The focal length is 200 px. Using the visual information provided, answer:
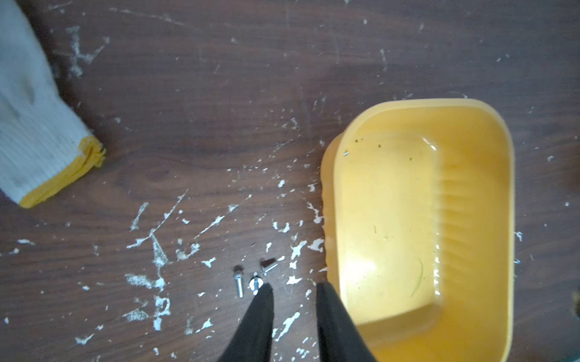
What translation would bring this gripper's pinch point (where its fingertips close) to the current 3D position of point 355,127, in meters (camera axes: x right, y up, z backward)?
(0.045, 0.084, -0.049)

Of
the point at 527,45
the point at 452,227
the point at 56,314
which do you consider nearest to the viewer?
the point at 56,314

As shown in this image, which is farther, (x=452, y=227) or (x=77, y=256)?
(x=452, y=227)

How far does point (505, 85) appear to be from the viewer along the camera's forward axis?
0.25 meters

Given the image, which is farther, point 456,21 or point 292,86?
point 456,21

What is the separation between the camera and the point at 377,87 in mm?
213

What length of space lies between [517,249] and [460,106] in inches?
9.46

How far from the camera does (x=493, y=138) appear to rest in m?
0.17

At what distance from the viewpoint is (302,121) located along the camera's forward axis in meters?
0.20

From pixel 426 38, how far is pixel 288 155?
0.20 metres

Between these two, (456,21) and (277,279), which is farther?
(456,21)

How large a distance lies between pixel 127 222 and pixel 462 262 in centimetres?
32.9

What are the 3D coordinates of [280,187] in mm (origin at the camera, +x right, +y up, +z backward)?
(-11, -8, -199)

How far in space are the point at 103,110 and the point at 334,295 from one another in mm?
214

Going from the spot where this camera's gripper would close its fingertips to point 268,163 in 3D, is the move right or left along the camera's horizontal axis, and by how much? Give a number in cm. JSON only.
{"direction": "left", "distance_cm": 2.2}

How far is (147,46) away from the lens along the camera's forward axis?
17.0 cm

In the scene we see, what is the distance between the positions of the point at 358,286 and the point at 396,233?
0.225 ft

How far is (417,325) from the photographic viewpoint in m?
0.24

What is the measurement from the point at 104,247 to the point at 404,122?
11.39 inches

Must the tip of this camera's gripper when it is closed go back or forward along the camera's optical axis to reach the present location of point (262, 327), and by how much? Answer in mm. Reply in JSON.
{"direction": "back", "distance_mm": 28}

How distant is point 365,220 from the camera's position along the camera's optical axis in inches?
8.54

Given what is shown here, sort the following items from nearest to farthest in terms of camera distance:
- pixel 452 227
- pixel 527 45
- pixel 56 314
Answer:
pixel 56 314 → pixel 452 227 → pixel 527 45

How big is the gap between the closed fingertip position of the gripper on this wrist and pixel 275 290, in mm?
124

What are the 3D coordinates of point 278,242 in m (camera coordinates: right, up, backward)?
(-0.014, -0.060, -0.202)

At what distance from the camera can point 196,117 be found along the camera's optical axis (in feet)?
0.59

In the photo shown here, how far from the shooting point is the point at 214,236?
0.623 ft

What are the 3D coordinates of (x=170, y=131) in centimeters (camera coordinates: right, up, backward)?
(-10.6, 3.9, -17.7)
